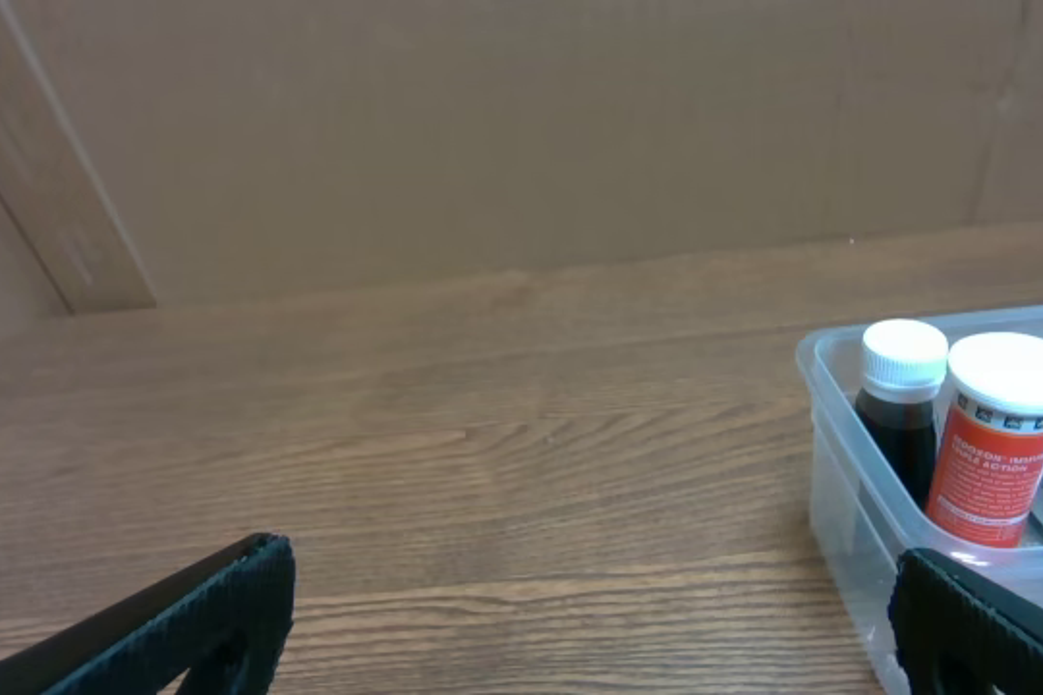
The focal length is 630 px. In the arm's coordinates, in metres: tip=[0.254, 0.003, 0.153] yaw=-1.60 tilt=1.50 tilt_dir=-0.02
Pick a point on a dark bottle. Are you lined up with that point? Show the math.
Dark bottle: pixel (904, 344)
Where the gripper would land if lowered vertically: below the image
Offset right in the image: about 0.111 m
Offset up in the image: about 0.134 m
Image right, in the arm's axes = (cos(yaw), sin(yaw)) = (cos(-1.60), sin(-1.60)) = (-0.029, -1.000)
Image up, in the arm's axes = (-sin(yaw), cos(yaw)) = (1.000, -0.029)
Move = offset right * image right + offset up * image up = 0.111 * (-0.029, -1.000) + 0.134 * (1.000, -0.029) = (0.131, -0.115) m
New position = tip + move = (0.254, 0.003) + (0.131, -0.115) = (0.385, -0.112) m
Distance to move = sqrt(0.131^2 + (-0.115)^2) = 0.174 m
Lined up (within 0.02 m)? 0.174 >= 0.02, so no
